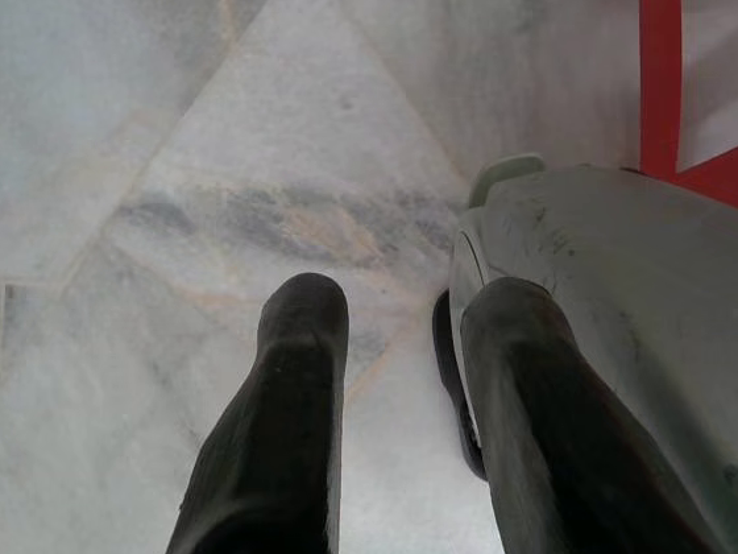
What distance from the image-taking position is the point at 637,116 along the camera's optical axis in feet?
1.73

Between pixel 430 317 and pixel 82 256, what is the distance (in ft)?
1.24

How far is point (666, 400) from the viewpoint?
0.10 m

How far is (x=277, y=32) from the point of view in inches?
21.60

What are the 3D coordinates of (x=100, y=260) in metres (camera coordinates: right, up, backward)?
(-0.288, 0.017, -0.571)

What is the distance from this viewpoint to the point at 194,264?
564 mm

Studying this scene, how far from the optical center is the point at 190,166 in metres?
0.56

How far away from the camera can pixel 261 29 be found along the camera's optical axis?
1.803 ft

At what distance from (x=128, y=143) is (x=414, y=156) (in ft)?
0.99

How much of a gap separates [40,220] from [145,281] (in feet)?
0.44

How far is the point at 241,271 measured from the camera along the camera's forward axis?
56.1 centimetres

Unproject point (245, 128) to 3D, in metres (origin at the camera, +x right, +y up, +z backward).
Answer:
(-0.127, 0.153, -0.555)

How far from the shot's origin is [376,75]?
1.785 ft

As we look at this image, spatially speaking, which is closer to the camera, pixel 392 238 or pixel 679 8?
pixel 679 8

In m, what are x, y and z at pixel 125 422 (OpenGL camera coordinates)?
(-0.264, -0.159, -0.575)

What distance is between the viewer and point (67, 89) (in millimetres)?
566

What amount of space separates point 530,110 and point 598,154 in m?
0.08

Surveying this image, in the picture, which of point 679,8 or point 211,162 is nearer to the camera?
point 679,8

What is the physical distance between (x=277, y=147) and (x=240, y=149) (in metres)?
0.04

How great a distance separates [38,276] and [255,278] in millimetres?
240

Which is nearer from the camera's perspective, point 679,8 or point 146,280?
point 679,8
